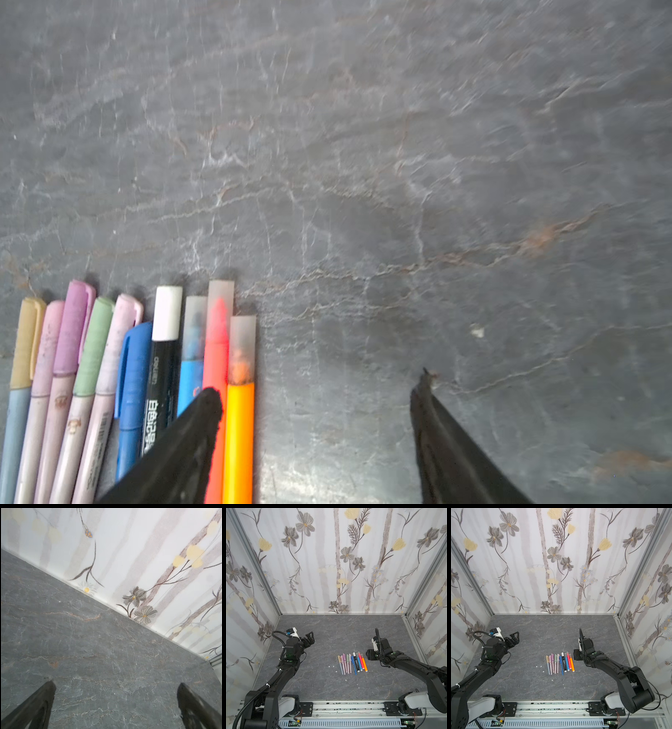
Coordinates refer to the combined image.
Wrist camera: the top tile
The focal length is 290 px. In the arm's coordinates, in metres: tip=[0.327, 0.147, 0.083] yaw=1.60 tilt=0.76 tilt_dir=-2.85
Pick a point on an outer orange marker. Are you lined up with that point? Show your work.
Outer orange marker: at (239, 436)
Spot straight below the gripper: (339, 370)
Offset right in the picture: about -0.056 m
Offset up in the picture: about -0.031 m
Picture right, in the arm's axes = (cos(yaw), sin(yaw)) = (cos(1.60), sin(1.60)) = (-0.029, 1.000)
Picture up, in the arm's axes = (-sin(yaw), cos(yaw)) = (-1.000, -0.029)
Move = offset right * picture right + offset up * picture up = -0.056 * (-0.029, 1.000) + (-0.031) * (-1.000, -0.029) = (0.033, -0.055) m
New position = tip + move = (0.327, 0.147) + (0.033, -0.055) = (0.360, 0.092) m
Distance to move = sqrt(0.033^2 + (-0.055)^2) = 0.064 m
Lined up (within 0.02 m)? 0.064 >= 0.02, so no
